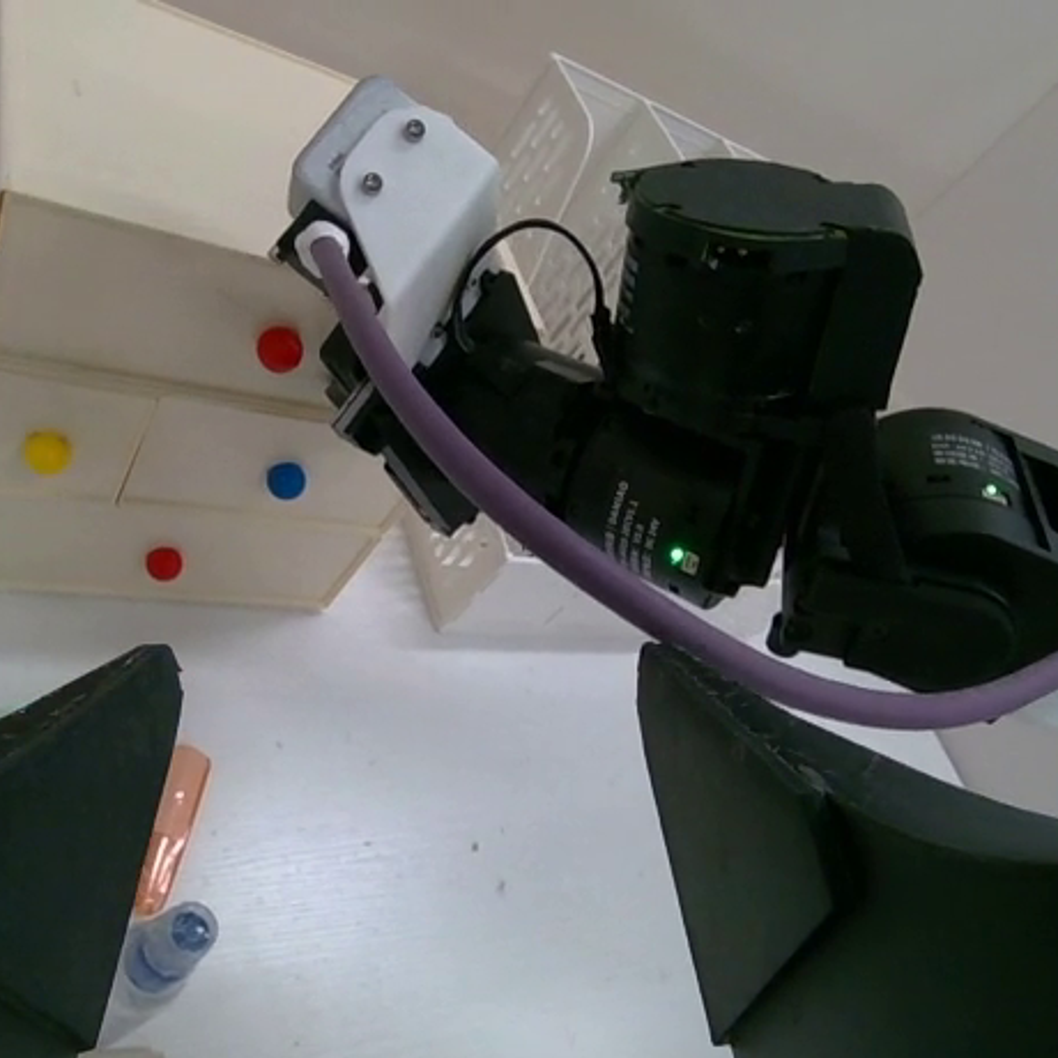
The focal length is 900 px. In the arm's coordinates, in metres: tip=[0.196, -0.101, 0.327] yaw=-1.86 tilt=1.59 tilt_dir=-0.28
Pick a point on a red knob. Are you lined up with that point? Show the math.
Red knob: pixel (279, 346)
Where the gripper would land, going straight down: (44, 1051)
Error right in the image ~ -0.004 m
Error up in the image ~ 0.221 m
Image right, in the arm's axes = (cos(yaw), sin(yaw)) = (cos(-1.86), sin(-1.86)) = (-0.285, -0.958)
Image up, in the arm's axes = (-sin(yaw), cos(yaw)) = (0.958, -0.285)
Move = error right * image right + error up * image up = -0.004 * (-0.285, -0.958) + 0.221 * (0.958, -0.285) = (0.213, -0.059) m
Goal = tip + move = (0.196, -0.101) + (0.213, -0.059) = (0.409, -0.160) m
Distance to move = sqrt(0.213**2 + (-0.059)**2) = 0.221 m
Lined up (within 0.02 m)? 0.221 >= 0.02, so no
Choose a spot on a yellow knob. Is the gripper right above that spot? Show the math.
Yellow knob: pixel (49, 449)
Where the gripper would land, going straight down: (44, 1051)
Error right in the image ~ -0.074 m
Error up in the image ~ 0.200 m
Image right, in the arm's axes = (cos(yaw), sin(yaw)) = (cos(-1.86), sin(-1.86)) = (-0.285, -0.958)
Image up, in the arm's axes = (-sin(yaw), cos(yaw)) = (0.958, -0.285)
Move = error right * image right + error up * image up = -0.074 * (-0.285, -0.958) + 0.200 * (0.958, -0.285) = (0.213, 0.014) m
Goal = tip + move = (0.196, -0.101) + (0.213, 0.014) = (0.409, -0.087) m
Distance to move = sqrt(0.213**2 + 0.014**2) = 0.213 m
Lined up (within 0.02 m)? 0.213 >= 0.02, so no
